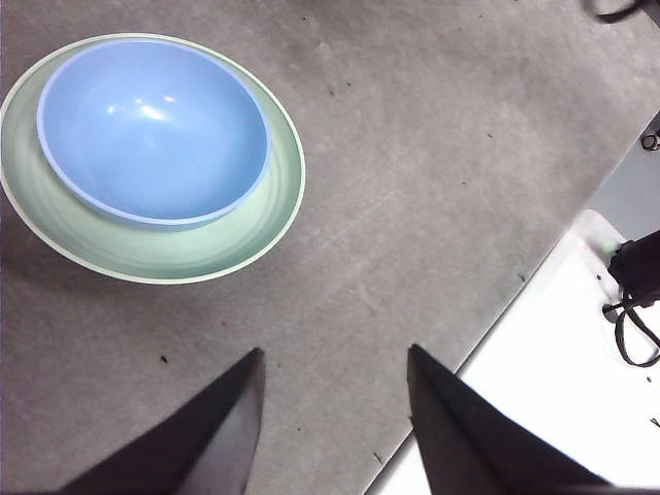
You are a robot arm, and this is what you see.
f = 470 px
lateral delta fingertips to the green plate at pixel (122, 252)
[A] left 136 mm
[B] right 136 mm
[A]

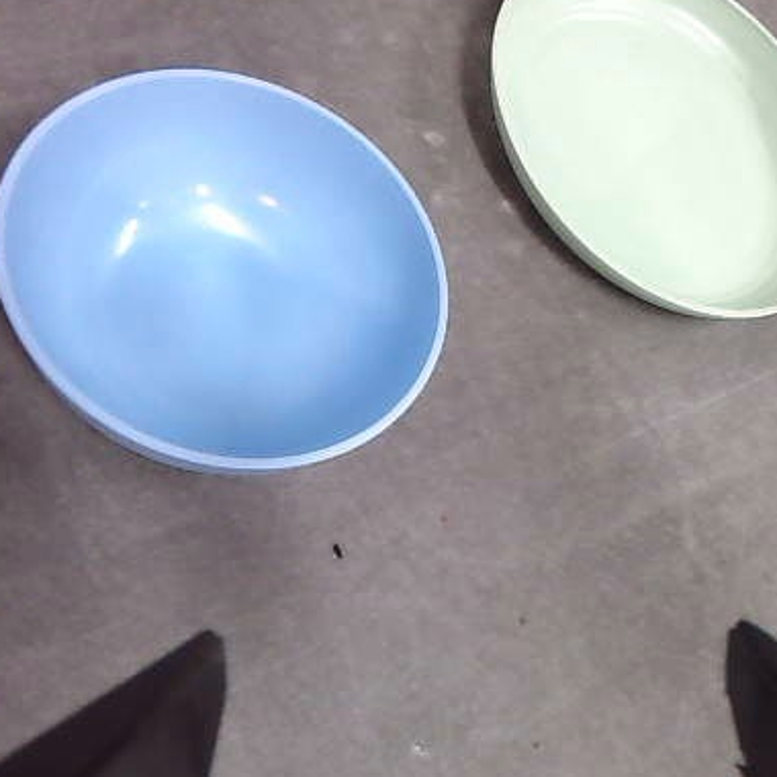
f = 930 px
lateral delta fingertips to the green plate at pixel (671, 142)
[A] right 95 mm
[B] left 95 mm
[A]

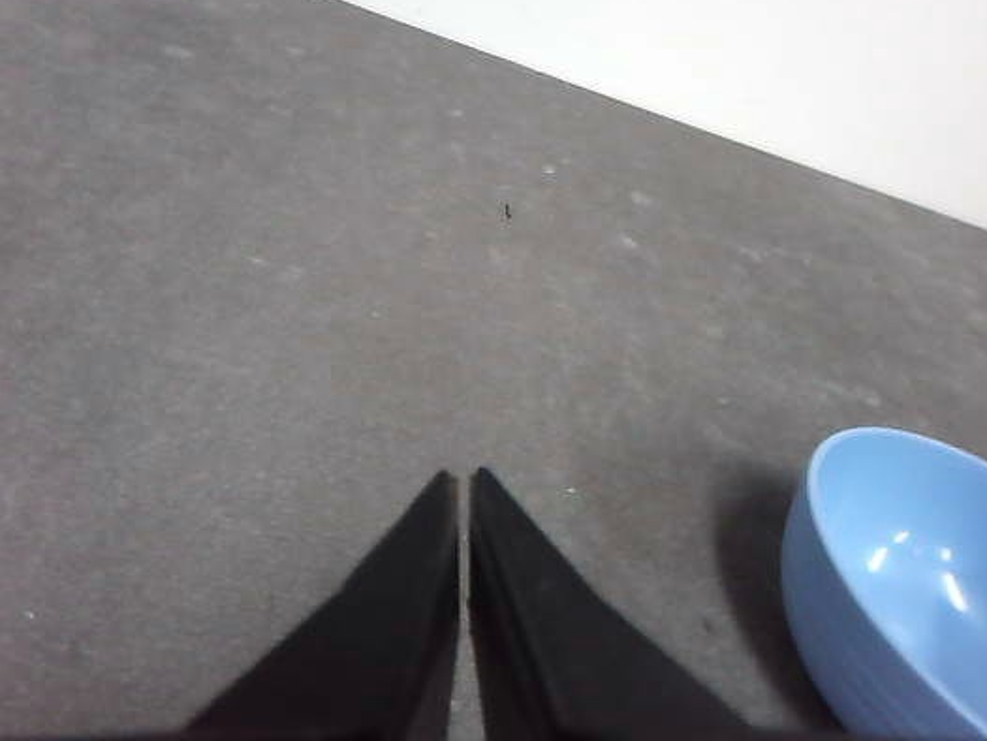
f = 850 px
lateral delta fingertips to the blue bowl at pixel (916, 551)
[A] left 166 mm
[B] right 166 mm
[B]

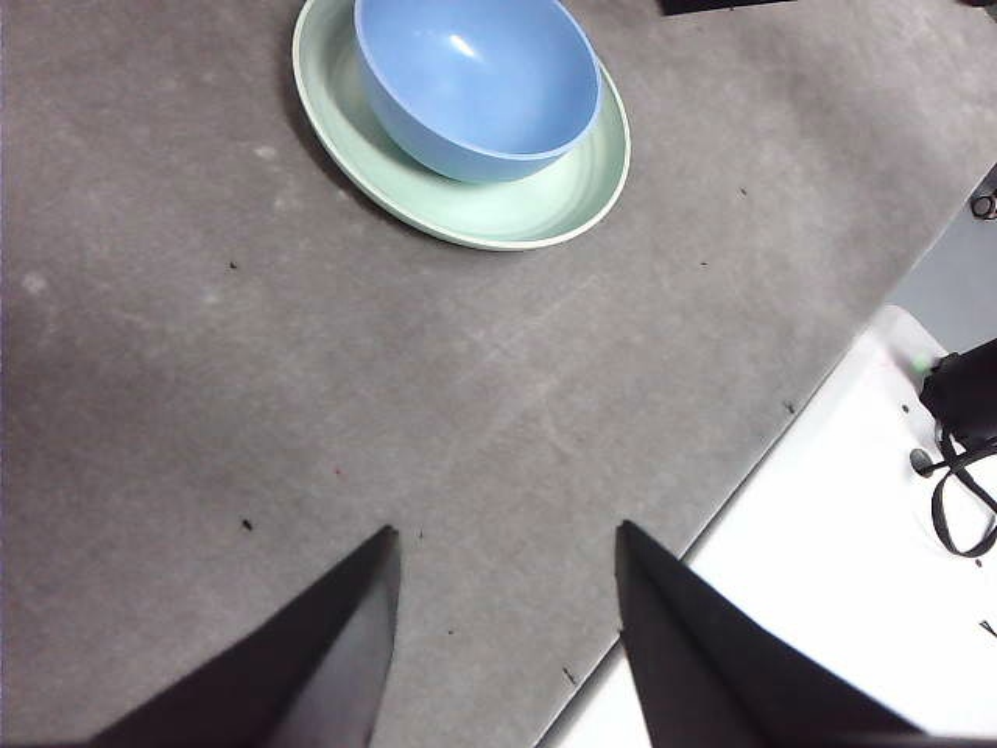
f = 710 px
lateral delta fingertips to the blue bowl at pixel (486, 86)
Left 15 mm

